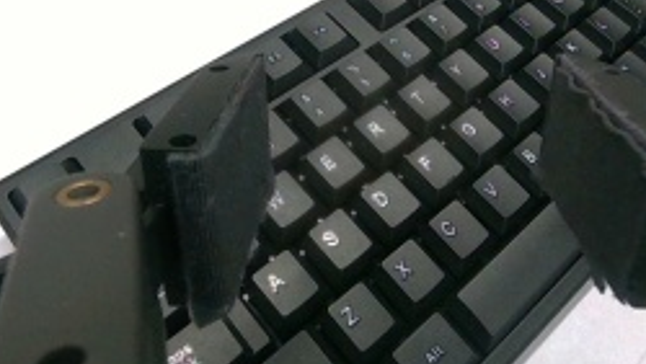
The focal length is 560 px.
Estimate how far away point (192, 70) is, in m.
0.198
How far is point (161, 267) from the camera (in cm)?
7.9
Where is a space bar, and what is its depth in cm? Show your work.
Location: (528, 267)
Edge pixels: (496, 255), (539, 299)
Apparent size = sqrt((539 - 496)**2 + (299 - 255)**2) = 62 px
Actual size ~ 1.7 cm
Depth = focal length * actual size / apparent size = 560 * 1.7 / 62 = 15.4 cm
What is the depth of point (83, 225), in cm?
7.0
